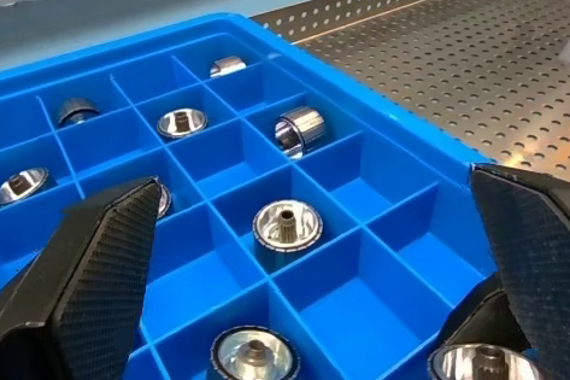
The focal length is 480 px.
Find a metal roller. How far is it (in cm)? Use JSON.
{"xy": [253, 367], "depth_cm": 17.4}
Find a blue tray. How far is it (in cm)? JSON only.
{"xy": [363, 304], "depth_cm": 21.7}
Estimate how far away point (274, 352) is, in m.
0.18
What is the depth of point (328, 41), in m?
0.47
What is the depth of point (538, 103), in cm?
36.0
